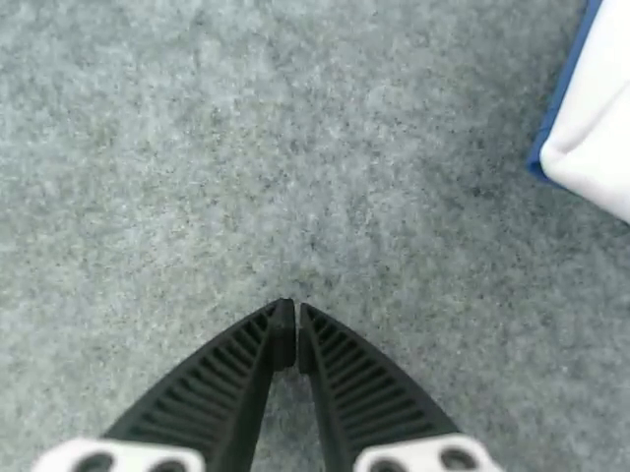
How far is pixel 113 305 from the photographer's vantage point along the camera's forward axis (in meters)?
0.148

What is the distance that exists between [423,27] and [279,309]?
11.0 centimetres

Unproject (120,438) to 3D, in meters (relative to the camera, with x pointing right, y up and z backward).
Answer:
(-0.036, -0.036, -0.079)

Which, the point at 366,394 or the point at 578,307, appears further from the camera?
the point at 578,307

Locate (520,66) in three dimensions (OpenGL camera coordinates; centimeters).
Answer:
(6.7, 5.9, -15.3)

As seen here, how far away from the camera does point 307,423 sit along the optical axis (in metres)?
0.143

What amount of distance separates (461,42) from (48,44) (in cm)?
14.5

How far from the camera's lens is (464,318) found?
0.479 ft

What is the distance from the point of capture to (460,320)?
146 mm

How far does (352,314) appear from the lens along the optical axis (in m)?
0.147

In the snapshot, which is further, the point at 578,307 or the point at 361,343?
the point at 578,307

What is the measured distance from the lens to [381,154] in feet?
0.498

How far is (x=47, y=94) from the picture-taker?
6.08 inches

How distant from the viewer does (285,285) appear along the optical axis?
148 millimetres

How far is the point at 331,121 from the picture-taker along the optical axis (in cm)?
15.3

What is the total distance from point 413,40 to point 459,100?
0.026 m

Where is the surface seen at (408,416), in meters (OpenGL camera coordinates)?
(0.017, -0.036, -0.088)

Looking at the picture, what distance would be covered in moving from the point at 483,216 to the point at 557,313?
0.128ft

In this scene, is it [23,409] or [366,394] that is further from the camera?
[23,409]

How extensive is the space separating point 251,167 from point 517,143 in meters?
0.091

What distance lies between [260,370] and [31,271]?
9.4 centimetres
